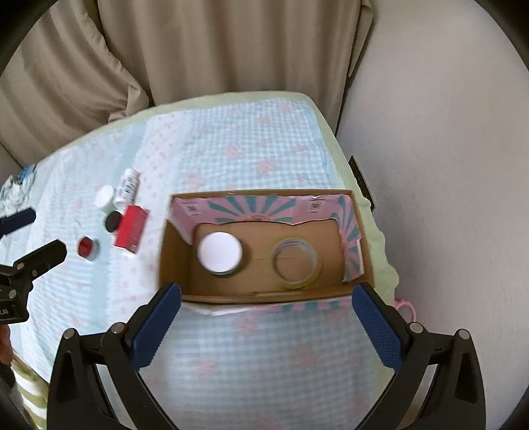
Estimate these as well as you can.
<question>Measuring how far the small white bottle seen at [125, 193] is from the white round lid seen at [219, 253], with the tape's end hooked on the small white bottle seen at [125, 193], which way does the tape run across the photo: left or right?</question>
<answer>Right.</answer>
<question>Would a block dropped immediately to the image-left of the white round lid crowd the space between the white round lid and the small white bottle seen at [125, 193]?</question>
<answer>Yes.</answer>
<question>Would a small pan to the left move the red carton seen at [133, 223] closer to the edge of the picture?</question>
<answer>No.</answer>
